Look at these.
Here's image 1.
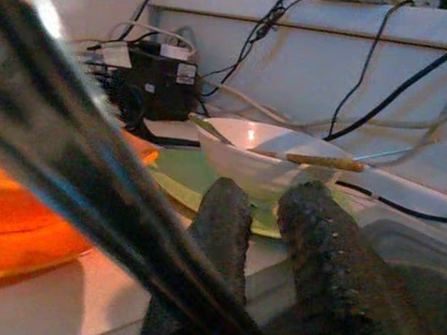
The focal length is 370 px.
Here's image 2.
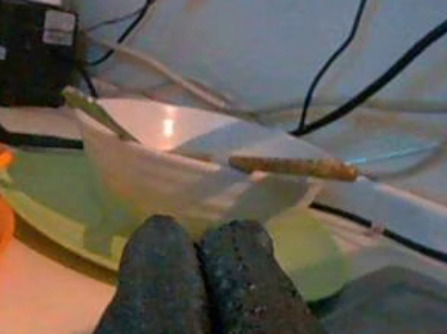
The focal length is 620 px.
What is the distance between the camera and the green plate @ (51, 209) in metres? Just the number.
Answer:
0.352
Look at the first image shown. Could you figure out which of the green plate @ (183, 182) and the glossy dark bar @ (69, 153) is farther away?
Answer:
green plate
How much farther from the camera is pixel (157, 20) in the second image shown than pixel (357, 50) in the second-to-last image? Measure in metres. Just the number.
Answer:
0.150
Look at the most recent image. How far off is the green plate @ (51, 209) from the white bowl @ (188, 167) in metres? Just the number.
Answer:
0.105
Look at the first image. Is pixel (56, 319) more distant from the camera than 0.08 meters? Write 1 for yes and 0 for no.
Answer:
1
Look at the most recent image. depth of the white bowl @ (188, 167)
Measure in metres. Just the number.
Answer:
0.294
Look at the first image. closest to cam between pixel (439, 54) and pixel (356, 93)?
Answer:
pixel (439, 54)
